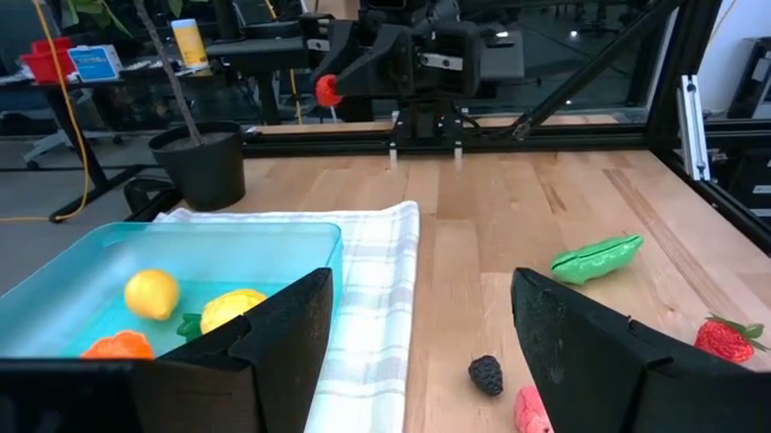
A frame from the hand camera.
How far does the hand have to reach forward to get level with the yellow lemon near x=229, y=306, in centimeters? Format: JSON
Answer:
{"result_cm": 16.5}
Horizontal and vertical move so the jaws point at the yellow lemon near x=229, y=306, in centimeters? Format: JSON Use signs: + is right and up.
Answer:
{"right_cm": -13.5, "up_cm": -11.1}
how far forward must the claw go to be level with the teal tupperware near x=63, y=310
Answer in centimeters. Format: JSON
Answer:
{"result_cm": 20.6}
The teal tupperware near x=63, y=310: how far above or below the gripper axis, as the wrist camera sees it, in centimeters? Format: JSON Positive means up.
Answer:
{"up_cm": -14.3}
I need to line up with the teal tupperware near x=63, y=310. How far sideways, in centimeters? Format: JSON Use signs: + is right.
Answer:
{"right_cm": -30.9}
